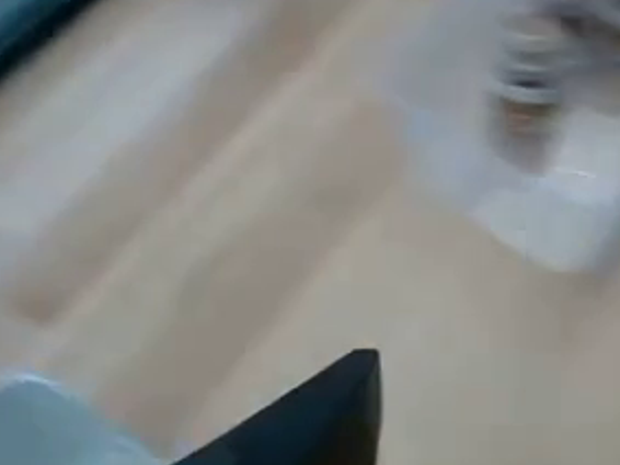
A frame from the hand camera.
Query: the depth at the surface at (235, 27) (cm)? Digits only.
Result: 47.2
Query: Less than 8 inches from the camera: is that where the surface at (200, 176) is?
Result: nope
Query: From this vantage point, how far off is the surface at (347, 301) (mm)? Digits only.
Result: 365
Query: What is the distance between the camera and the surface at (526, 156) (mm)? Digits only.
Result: 386
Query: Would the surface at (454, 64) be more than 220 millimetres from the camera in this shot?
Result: yep
